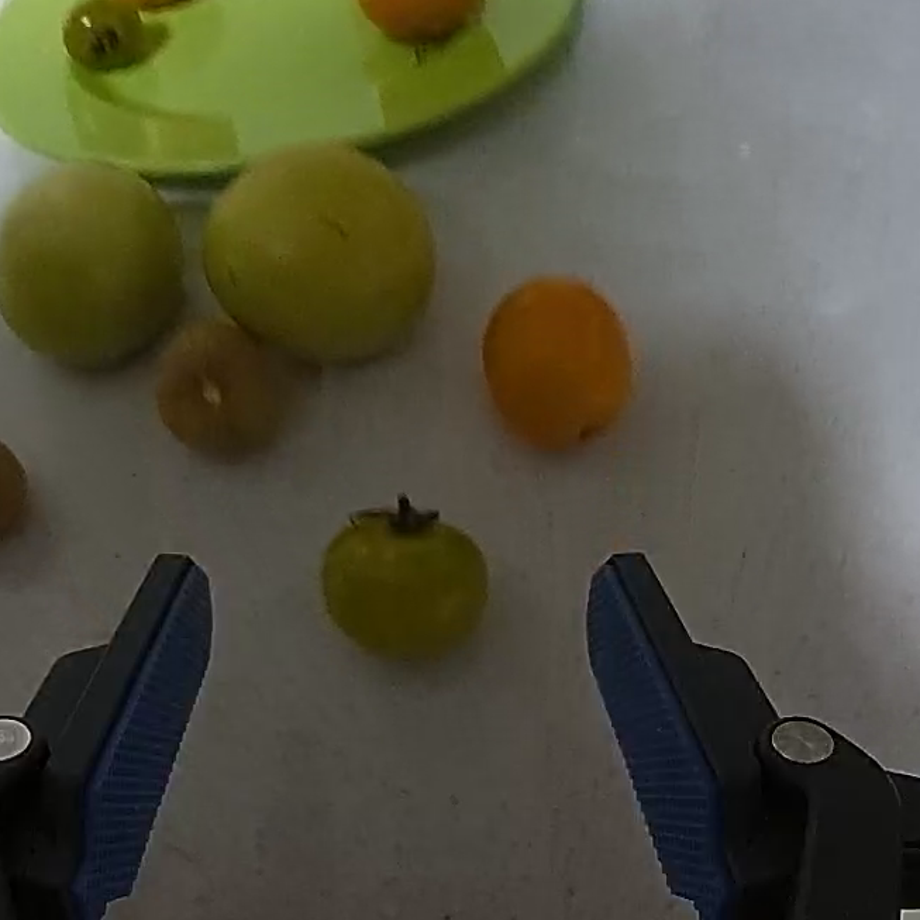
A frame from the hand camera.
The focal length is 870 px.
> i need the depth for the green plate
Give it in centimetres.
24.5 centimetres.
> What's the distance from my viewpoint to the green tomato, in centimetres?
14.5 centimetres.
> Looking at the green tomato, how wide is it, in centimetres?
3.0 centimetres.
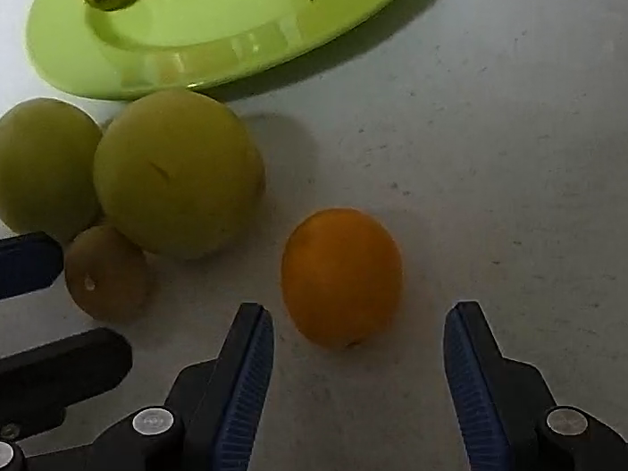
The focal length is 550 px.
> i need the depth for the loose orange
Give it in centimetres.
12.8 centimetres.
> Looking at the loose orange, how wide is it, in centimetres?
3.1 centimetres.
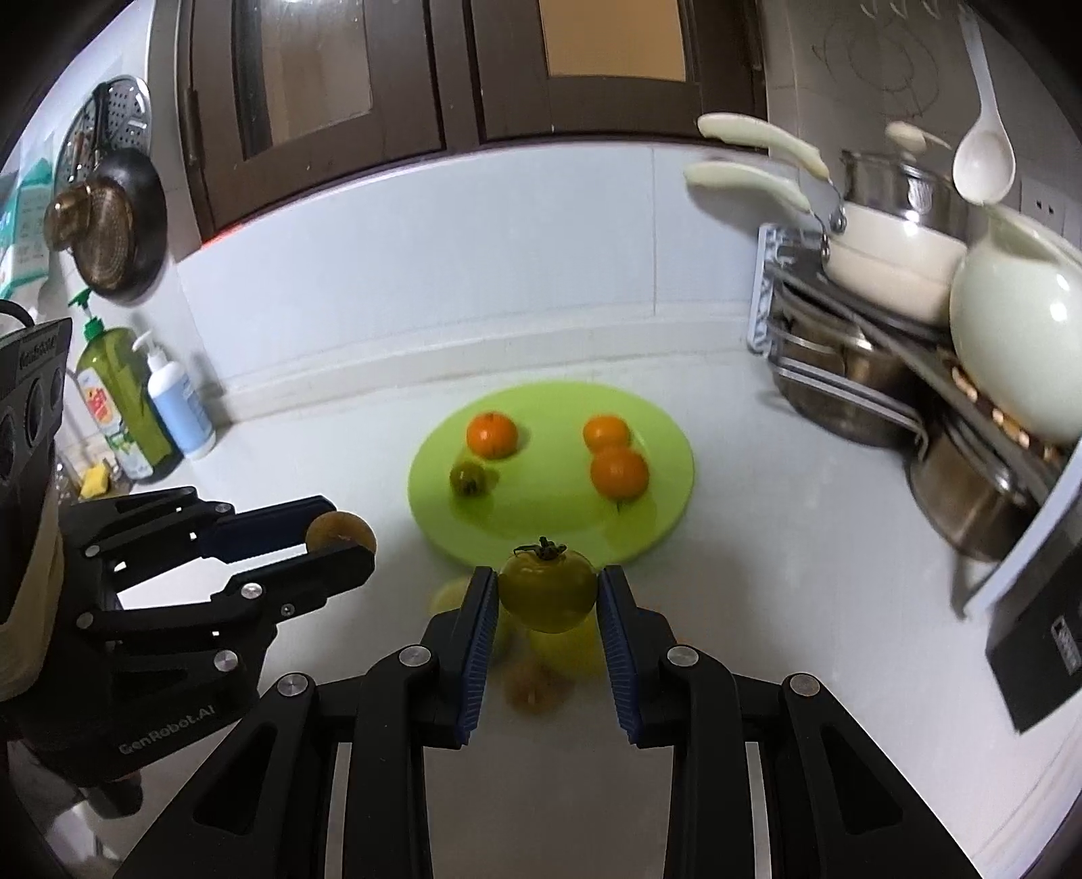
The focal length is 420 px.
> i need the depth for the green plate
Give it in centimetres.
29.7 centimetres.
> Looking at the green persimmon, how wide is it, in centimetres?
2.8 centimetres.
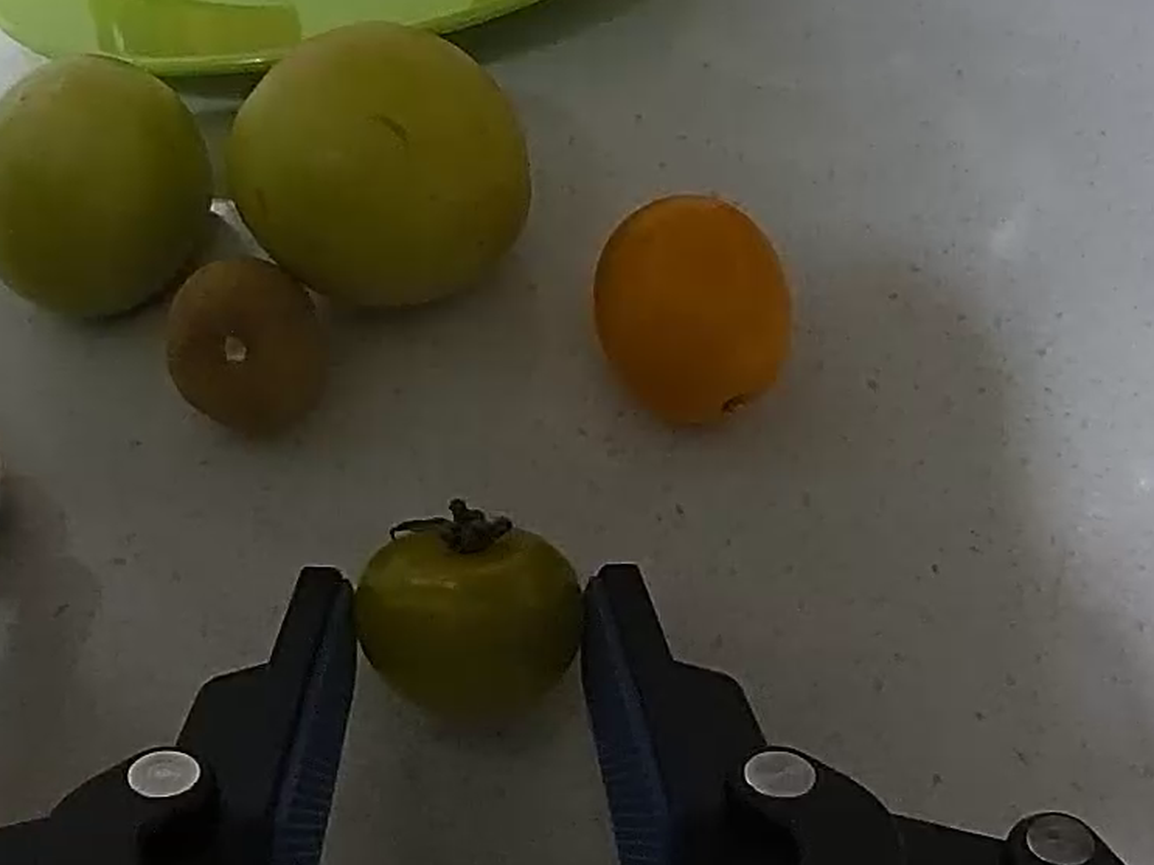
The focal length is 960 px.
> i need the depth for the green persimmon
Give it in centimetres.
11.1 centimetres.
